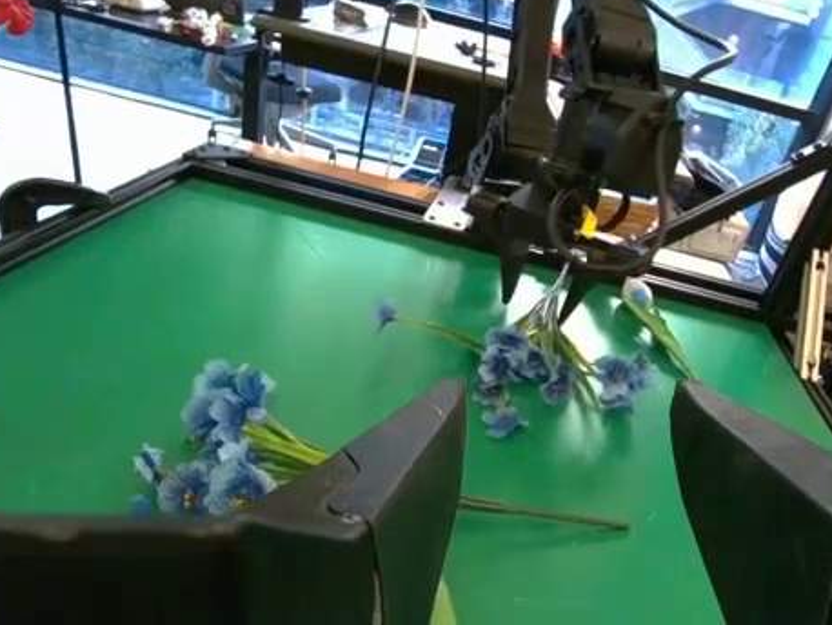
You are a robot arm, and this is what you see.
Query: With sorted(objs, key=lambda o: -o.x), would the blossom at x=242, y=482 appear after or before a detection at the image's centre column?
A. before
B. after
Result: B. after
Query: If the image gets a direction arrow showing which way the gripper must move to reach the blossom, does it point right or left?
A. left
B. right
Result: A. left
